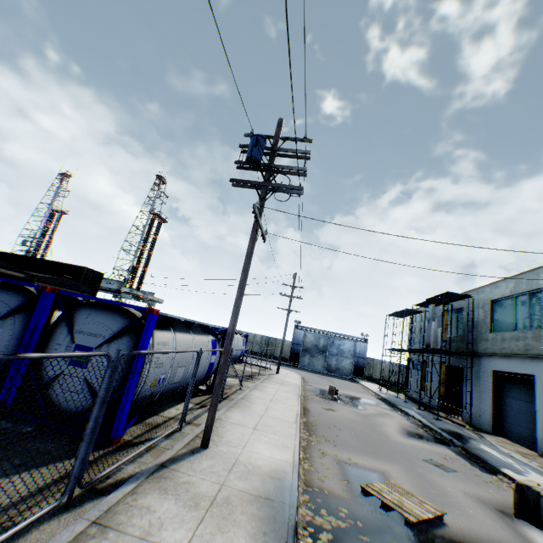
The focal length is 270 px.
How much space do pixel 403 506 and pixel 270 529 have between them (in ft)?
11.7

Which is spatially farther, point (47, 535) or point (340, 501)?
point (340, 501)

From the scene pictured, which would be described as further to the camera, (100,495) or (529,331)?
(529,331)

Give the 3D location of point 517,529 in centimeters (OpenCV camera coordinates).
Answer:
(579, 606, 639)

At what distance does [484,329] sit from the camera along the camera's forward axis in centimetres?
1952

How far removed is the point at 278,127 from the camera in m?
8.99

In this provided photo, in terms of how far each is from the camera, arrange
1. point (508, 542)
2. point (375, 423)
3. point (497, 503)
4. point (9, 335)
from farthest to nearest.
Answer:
point (375, 423)
point (497, 503)
point (9, 335)
point (508, 542)

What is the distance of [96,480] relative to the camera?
172 inches

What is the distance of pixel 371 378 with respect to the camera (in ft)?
135

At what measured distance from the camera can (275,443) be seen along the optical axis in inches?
315

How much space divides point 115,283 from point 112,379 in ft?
186

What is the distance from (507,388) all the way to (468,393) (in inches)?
145

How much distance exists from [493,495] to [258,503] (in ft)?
25.9

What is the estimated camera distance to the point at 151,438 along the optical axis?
21.8ft

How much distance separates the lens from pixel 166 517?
4086 millimetres

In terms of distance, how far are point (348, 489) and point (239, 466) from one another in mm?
2742

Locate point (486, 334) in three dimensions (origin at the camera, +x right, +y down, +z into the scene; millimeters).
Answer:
(15237, 4478, 19234)

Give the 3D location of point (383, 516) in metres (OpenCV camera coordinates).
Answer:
(2.36, 5.17, 5.74)

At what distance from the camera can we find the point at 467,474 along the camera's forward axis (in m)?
9.43

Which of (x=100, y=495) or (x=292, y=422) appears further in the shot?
(x=292, y=422)

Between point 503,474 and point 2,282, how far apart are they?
1763 centimetres

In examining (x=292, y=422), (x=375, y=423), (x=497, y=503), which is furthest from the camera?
(x=375, y=423)

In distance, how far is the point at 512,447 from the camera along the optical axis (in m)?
14.6
